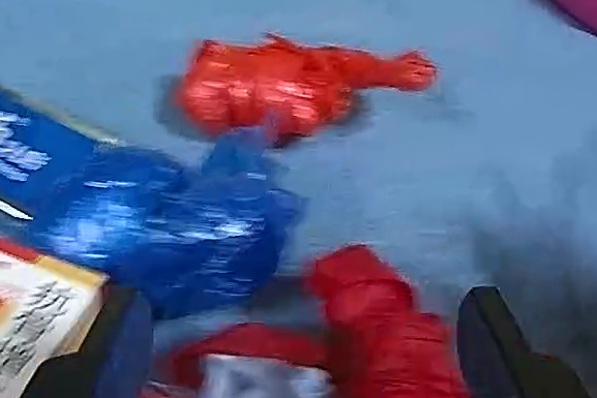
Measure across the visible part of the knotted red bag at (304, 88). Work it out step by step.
Physical size ~ 4.6 cm
Endpoints: (300, 138), (309, 46)
Size in the image = sqrt((309 - 300)**2 + (138 - 46)**2) = 92 px
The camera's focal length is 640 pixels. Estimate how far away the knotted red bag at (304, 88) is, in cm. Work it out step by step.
Depth = focal length * physical size / size in the image = 640 * 4.6 / 92 = 32.0 cm
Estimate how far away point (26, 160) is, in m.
0.25
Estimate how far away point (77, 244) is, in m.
0.20
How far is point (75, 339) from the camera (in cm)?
17.8
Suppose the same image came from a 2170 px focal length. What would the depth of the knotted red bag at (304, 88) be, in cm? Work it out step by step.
Depth = focal length * physical size / size in the image = 2170 * 4.6 / 92 = 108.5 cm
